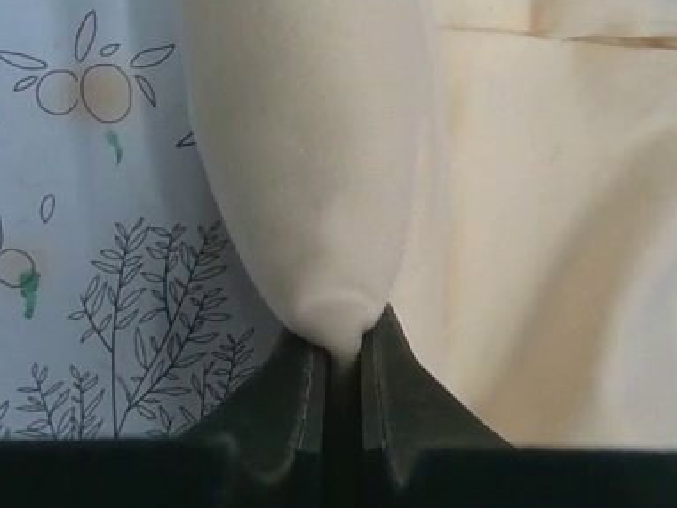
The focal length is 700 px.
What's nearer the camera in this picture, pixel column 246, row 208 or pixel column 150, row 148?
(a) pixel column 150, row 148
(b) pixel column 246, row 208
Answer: (b) pixel column 246, row 208
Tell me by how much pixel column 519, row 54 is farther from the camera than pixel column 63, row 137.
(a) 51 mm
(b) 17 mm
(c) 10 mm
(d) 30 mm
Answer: (d) 30 mm
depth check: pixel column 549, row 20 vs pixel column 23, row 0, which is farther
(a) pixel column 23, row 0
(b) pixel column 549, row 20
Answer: (b) pixel column 549, row 20
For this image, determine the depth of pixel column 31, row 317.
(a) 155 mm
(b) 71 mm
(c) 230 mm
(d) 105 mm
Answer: (a) 155 mm
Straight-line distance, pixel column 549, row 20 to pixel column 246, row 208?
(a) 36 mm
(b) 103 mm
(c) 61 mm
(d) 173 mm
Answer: (b) 103 mm
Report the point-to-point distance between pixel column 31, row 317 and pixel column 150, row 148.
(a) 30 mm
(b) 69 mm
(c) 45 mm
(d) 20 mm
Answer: (c) 45 mm
